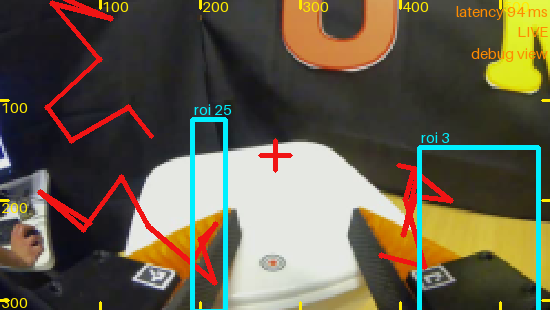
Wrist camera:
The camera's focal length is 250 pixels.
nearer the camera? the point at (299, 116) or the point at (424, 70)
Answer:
the point at (424, 70)
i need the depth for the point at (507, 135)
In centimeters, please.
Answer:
28.3 cm
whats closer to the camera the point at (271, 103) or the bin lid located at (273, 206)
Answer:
the bin lid located at (273, 206)
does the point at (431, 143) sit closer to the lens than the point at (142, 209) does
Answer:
no
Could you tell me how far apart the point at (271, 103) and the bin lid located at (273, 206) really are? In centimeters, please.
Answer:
46.1 cm
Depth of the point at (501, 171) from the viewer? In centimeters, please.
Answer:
31.8 cm
